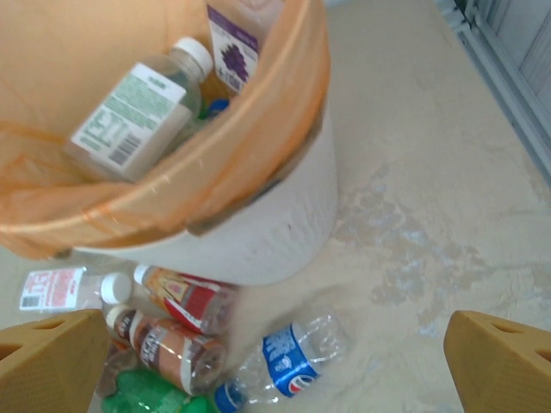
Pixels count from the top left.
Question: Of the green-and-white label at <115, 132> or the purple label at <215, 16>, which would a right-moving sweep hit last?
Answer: the purple label

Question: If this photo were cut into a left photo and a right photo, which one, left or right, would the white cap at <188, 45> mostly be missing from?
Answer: right

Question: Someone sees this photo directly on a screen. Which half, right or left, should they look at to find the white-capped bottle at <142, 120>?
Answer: left

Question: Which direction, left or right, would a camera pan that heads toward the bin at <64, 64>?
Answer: left

